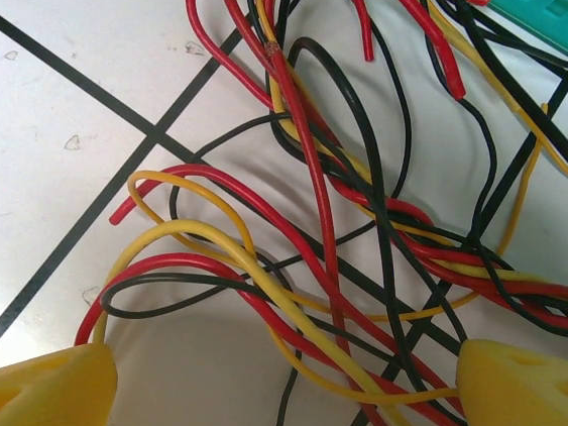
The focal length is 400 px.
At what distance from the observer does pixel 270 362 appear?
0.378 ft

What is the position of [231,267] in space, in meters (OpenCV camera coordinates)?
(-0.015, 0.016, 0.116)

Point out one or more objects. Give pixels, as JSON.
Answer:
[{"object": "cables", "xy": [318, 222]}]

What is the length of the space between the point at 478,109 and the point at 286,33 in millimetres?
69

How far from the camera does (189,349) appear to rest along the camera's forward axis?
11.4 cm

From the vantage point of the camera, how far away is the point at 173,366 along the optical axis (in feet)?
0.37

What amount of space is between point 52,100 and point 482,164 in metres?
0.14

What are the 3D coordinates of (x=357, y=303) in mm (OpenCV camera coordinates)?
(22, 27, 120)

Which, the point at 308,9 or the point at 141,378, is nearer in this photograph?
the point at 141,378

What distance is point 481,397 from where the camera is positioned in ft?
0.28

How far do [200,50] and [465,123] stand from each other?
9.0 centimetres

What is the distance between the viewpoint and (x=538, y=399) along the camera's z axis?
0.07 meters

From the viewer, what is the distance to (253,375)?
0.375 ft

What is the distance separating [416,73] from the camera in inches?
5.26

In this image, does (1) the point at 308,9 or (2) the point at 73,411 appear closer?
(2) the point at 73,411

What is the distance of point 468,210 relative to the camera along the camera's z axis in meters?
0.13

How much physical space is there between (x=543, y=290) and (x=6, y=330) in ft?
0.50

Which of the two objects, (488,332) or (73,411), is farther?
(488,332)
